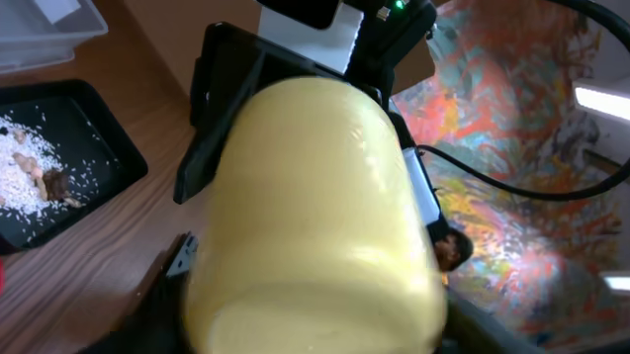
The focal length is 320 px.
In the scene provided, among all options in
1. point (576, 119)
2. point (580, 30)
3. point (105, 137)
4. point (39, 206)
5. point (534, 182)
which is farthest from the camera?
point (534, 182)

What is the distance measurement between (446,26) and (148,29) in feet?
7.535

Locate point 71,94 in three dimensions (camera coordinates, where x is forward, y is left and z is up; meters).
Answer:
(0.522, 0.399, 0.135)

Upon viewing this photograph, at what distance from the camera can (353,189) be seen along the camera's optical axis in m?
0.083

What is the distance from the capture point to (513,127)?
2758 mm

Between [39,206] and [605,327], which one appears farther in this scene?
[605,327]

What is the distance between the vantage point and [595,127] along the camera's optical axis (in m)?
2.685

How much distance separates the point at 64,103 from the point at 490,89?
2875 millimetres

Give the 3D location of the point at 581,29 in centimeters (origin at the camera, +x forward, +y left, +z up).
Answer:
(234.9, -197.1, 109.5)

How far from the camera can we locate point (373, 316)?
0.071 m

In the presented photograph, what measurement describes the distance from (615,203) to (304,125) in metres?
4.006

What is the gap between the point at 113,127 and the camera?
553mm

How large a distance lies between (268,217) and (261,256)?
0.010 m

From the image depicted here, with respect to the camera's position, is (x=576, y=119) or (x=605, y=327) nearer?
(x=576, y=119)

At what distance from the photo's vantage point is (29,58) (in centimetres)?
44.9

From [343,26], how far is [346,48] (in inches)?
0.53

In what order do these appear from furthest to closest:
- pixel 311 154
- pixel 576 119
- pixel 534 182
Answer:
pixel 534 182 > pixel 576 119 > pixel 311 154

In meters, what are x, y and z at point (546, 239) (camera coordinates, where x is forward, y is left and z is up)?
(3.189, -2.331, -0.633)

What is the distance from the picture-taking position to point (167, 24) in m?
0.818

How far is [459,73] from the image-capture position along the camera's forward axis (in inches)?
102.18

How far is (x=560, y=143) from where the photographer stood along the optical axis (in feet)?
9.141

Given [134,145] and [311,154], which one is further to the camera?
[134,145]

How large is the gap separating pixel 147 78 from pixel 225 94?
0.759 meters
